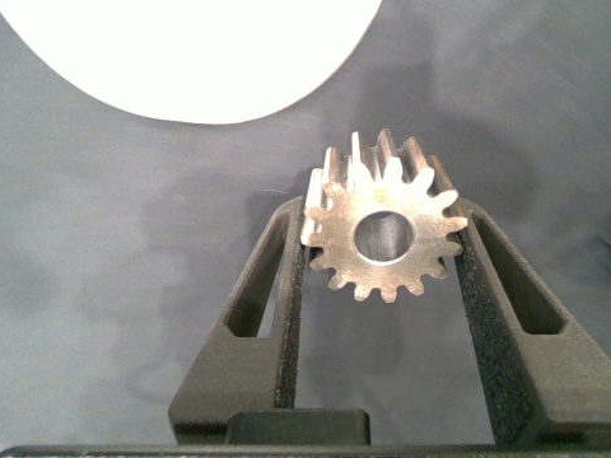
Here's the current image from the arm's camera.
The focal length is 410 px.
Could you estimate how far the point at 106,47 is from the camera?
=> 160 mm
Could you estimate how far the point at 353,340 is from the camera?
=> 197 mm
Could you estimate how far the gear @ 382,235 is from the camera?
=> 108 mm
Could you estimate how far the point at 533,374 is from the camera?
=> 65 mm
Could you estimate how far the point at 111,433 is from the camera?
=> 245 mm
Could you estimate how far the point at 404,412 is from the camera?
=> 209 mm
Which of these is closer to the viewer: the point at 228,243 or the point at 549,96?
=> the point at 549,96
